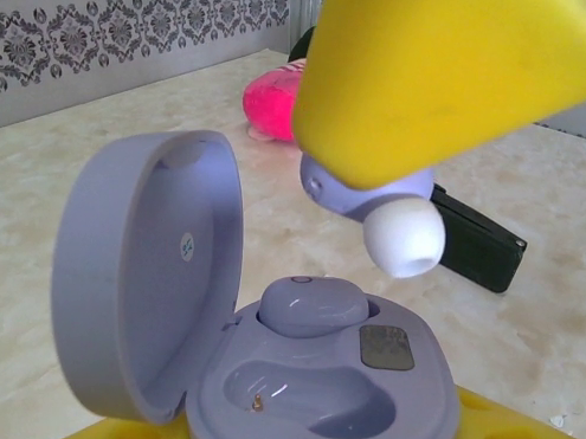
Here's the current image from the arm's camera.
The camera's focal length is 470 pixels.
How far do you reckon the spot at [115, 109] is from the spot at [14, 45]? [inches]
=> 4.3 inches
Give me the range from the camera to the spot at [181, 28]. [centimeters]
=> 64.2 centimeters
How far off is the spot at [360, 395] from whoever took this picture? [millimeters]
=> 66 millimeters
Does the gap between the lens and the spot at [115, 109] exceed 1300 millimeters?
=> Nope
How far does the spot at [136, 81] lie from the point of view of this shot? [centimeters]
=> 61.4 centimeters
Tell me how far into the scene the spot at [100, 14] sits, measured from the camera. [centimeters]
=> 54.8 centimeters
